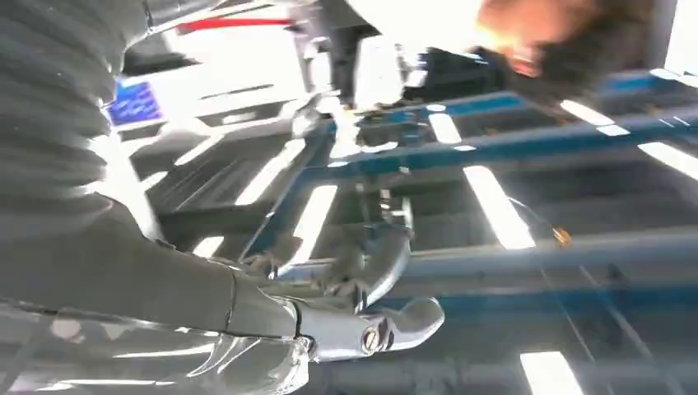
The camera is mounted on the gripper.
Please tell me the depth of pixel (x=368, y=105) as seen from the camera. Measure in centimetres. Roughly 205.1 centimetres from the viewpoint.
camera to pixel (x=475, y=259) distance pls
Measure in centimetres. Roughly 237.8 centimetres.
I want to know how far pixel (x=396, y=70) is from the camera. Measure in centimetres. Depth: 208.9 centimetres.
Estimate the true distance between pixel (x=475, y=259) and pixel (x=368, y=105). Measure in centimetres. Best guess: 123.7 centimetres.
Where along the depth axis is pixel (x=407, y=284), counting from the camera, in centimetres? Estimated at 253.8 centimetres.
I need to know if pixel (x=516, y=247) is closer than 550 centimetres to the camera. yes
